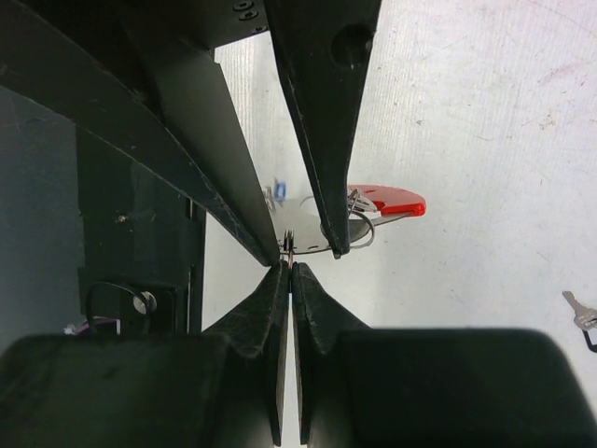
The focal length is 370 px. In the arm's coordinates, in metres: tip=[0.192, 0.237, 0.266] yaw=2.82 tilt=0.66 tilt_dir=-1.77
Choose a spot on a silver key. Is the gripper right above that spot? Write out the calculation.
Silver key: at (585, 316)
Where the gripper would land: (314, 188)
Error right in the picture ~ 0.306 m
Error up in the picture ~ -0.137 m
Picture right, in the arm's axes = (cos(yaw), sin(yaw)) = (cos(2.82), sin(2.82)) = (-0.949, 0.316)
Picture up, in the arm's axes = (-sin(yaw), cos(yaw)) = (-0.316, -0.949)
Move = error right * picture right + error up * picture up = 0.306 * (-0.949, 0.316) + (-0.137) * (-0.316, -0.949) = (-0.247, 0.227) m
Target = tip + move = (0.192, 0.237) + (-0.247, 0.227) = (-0.055, 0.464) m
Length of the move = sqrt((-0.247)**2 + 0.227**2) = 0.335 m
Lined up (within 0.02 m)? 0.335 >= 0.02, so no
